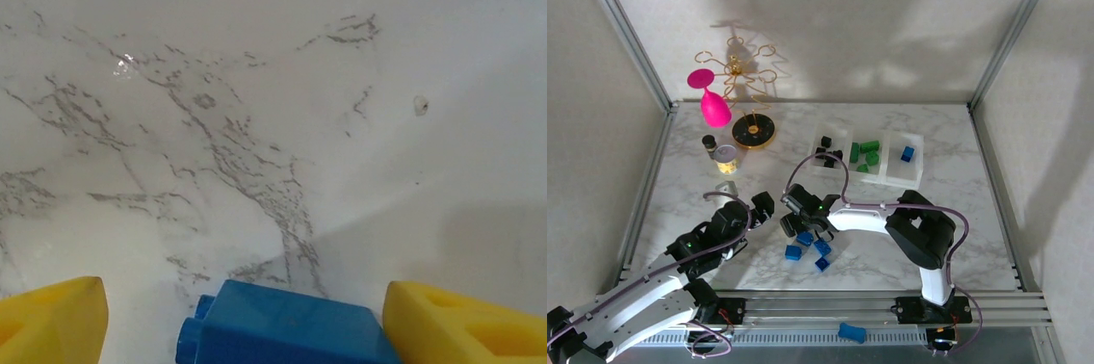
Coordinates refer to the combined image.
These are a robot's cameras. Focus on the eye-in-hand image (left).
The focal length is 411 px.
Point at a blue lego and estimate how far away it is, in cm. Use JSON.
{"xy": [290, 346], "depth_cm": 7.5}
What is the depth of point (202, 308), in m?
0.104
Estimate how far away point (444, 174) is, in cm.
10.4
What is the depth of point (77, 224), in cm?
11.4
